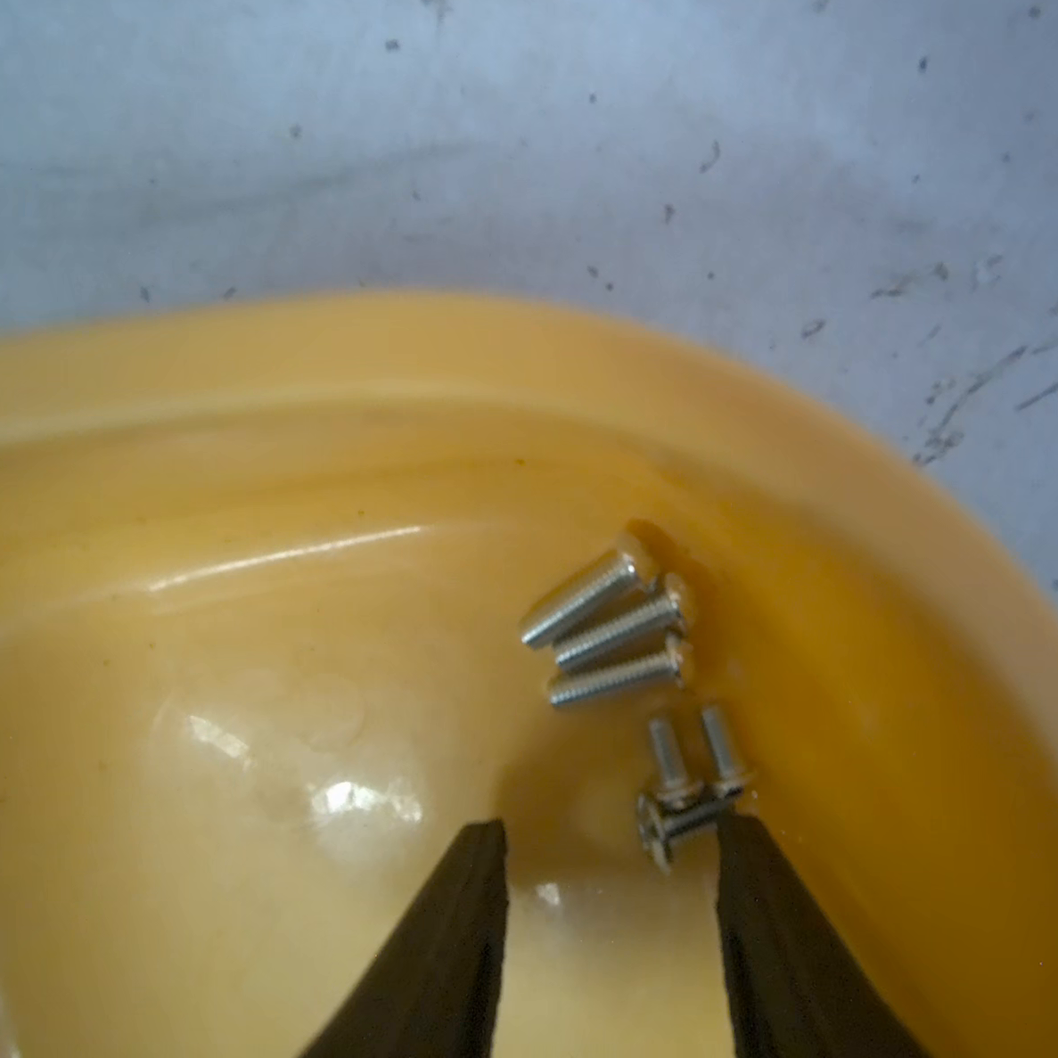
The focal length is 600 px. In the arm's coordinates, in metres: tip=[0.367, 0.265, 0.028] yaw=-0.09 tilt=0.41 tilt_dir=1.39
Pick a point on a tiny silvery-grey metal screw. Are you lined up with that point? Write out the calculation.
Tiny silvery-grey metal screw: at (626, 570)
Going straight down, the gripper lands at: (608, 827)
Error right in the image ≈ 0.002 m
Error up in the image ≈ 0.042 m
Image right, in the arm's axes = (cos(yaw), sin(yaw)) = (cos(-0.09), sin(-0.09)) = (0.996, -0.090)
Image up, in the arm's axes = (-sin(yaw), cos(yaw)) = (0.090, 0.996)
Move = error right * image right + error up * image up = 0.002 * (0.996, -0.090) + 0.042 * (0.090, 0.996) = (0.006, 0.042) m
Target = tip + move = (0.367, 0.265) + (0.006, 0.042) = (0.373, 0.307) m
Distance to move = sqrt(0.006^2 + 0.042^2) = 0.042 m
Lined up (within 0.02 m)? 0.042 >= 0.02, so no
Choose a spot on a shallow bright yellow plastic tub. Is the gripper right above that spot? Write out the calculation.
Shallow bright yellow plastic tub: at (156, 565)
Going straight down, the gripper lands at: (608, 827)
Error right in the image ≈ -0.071 m
Error up in the image ≈ 0.043 m
Image right, in the arm's axes = (cos(yaw), sin(yaw)) = (cos(-0.09), sin(-0.09)) = (0.996, -0.090)
Image up, in the arm's axes = (-sin(yaw), cos(yaw)) = (0.090, 0.996)
Move = error right * image right + error up * image up = -0.071 * (0.996, -0.090) + 0.043 * (0.090, 0.996) = (-0.067, 0.049) m
Target = tip + move = (0.367, 0.265) + (-0.067, 0.049) = (0.300, 0.314) m
Distance to move = sqrt((-0.067)^2 + 0.049^2) = 0.083 m
Lined up (within 0.02 m)? 0.083 >= 0.02, so no
